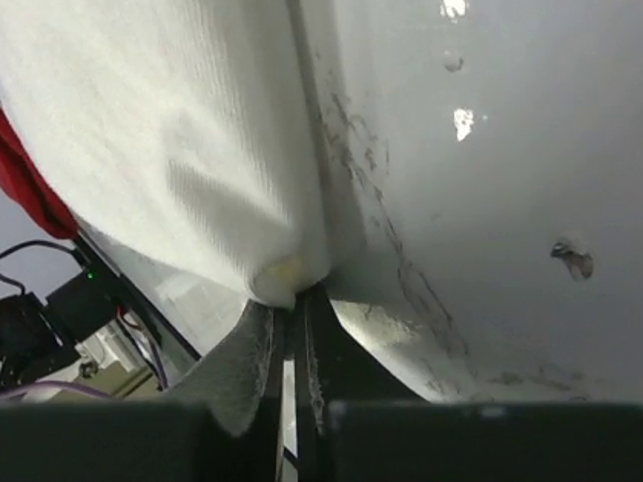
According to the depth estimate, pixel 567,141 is 6.2 cm from the camera.
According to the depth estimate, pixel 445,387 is 12.8 cm from the camera.
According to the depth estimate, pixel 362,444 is 3.4 cm from the camera.
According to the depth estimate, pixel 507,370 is 10.3 cm from the camera.
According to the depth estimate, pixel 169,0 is 8.1 cm from the camera.
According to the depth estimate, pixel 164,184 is 11.4 cm from the camera.
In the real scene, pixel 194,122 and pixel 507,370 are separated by 6.7 cm, point to point.
